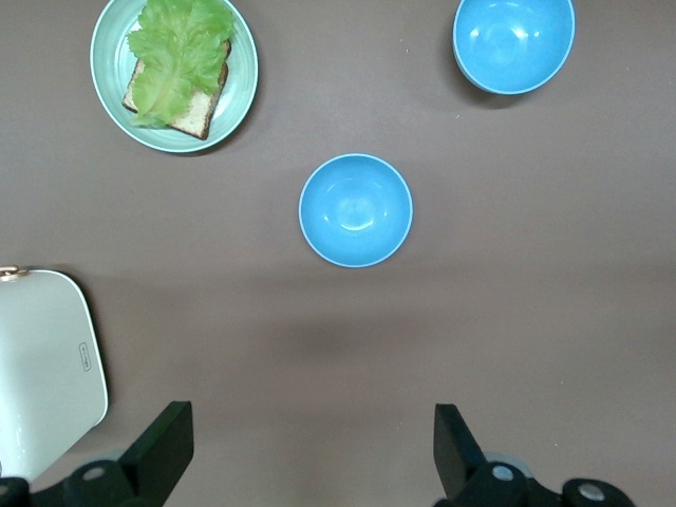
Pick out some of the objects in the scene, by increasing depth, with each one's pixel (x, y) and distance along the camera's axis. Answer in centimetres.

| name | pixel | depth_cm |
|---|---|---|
| green lettuce leaf | [179, 43] | 47.9 |
| blue bowl | [503, 47] | 49.5 |
| light green plate | [112, 62] | 49.9 |
| bread slice | [196, 120] | 50.0 |
| blue bowl | [356, 210] | 52.5 |

